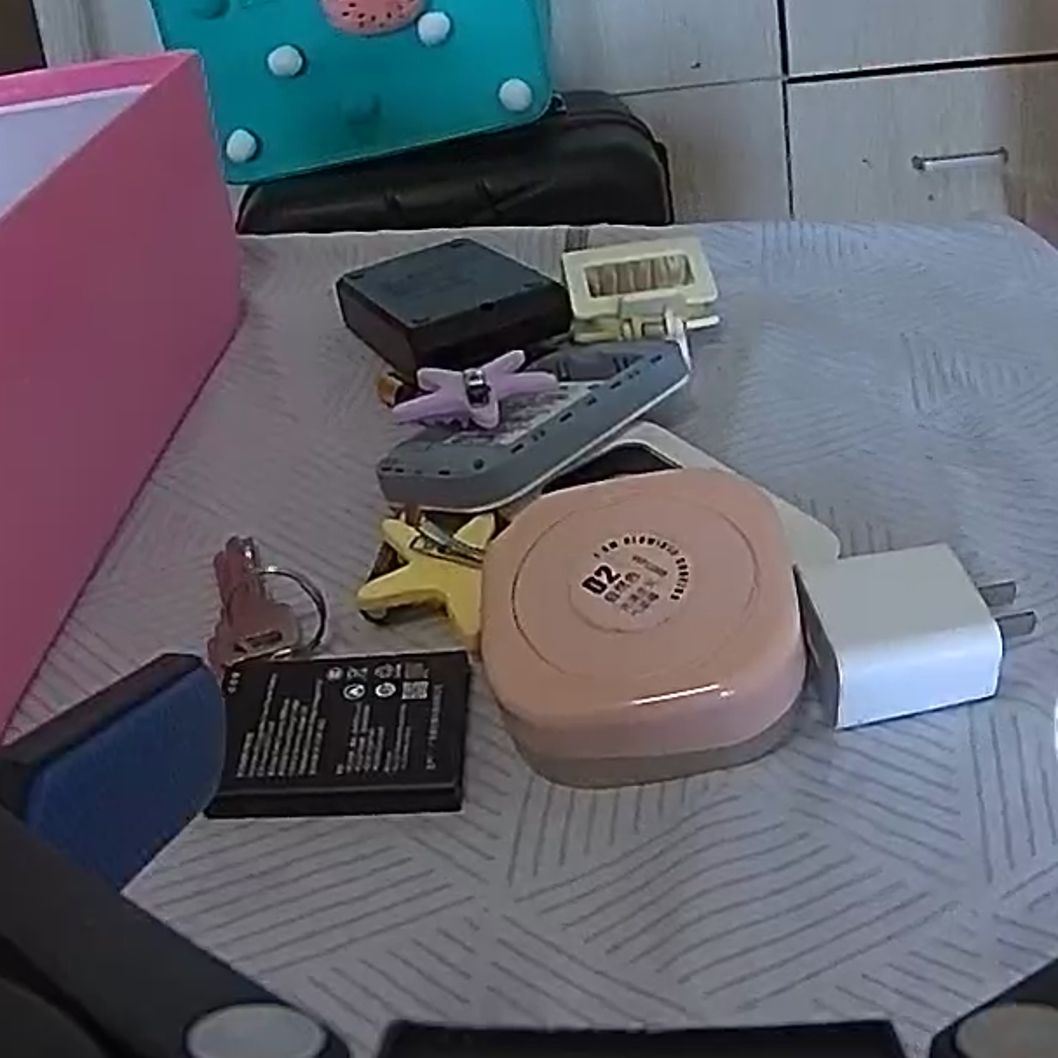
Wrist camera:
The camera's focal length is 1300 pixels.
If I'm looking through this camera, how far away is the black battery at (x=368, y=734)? 29.0 cm
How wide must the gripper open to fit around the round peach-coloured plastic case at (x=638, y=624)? 7.0 cm
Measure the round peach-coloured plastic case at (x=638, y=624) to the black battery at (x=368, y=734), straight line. 7.0 cm
